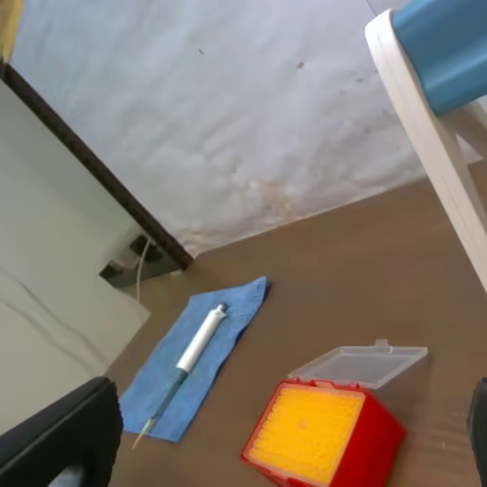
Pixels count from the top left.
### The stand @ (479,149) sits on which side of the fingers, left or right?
Right.

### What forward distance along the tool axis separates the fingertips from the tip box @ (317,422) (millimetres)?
196 mm.

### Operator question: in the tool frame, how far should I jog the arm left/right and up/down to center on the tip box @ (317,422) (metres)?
0.016 m right; 0.241 m down.

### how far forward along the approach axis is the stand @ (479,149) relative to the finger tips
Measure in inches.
11.4 in.

